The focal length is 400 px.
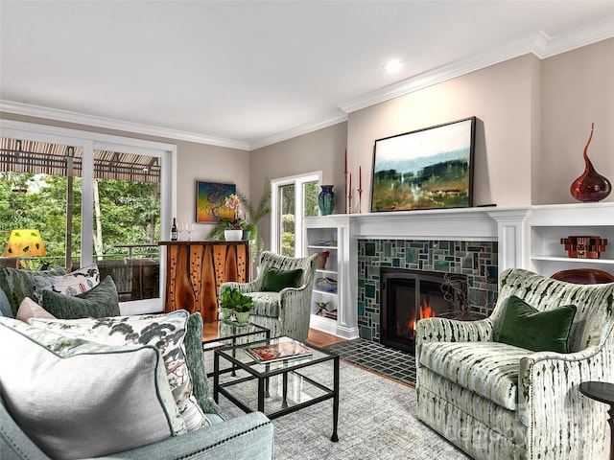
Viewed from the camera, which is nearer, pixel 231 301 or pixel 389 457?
pixel 389 457

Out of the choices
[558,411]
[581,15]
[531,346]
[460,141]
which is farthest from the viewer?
[460,141]

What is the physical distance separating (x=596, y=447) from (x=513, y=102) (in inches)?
90.8

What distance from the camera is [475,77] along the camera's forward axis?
10.7ft

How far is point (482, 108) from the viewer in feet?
10.6

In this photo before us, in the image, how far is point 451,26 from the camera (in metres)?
2.74

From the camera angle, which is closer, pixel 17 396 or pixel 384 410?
pixel 17 396

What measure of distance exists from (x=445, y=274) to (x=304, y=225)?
1.90m

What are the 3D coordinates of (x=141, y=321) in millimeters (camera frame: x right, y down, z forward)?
(-501, 277, 1208)

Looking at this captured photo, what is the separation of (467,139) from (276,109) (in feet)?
7.29

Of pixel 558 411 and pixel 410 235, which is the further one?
pixel 410 235

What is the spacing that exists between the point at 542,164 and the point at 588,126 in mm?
369

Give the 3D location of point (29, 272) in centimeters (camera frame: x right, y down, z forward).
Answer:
(-158, 24, 227)

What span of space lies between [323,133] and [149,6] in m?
2.74

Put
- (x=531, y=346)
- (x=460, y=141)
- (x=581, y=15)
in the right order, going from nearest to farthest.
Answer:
1. (x=531, y=346)
2. (x=581, y=15)
3. (x=460, y=141)

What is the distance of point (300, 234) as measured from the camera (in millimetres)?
5414

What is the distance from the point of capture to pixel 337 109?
4555 millimetres

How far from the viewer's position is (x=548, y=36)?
290cm

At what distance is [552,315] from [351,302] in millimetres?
2317

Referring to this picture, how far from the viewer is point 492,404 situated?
185cm

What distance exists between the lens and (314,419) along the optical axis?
2402 millimetres

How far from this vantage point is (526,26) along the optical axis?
108 inches

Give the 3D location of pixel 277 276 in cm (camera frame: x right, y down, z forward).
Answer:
(-30, 48, 414)
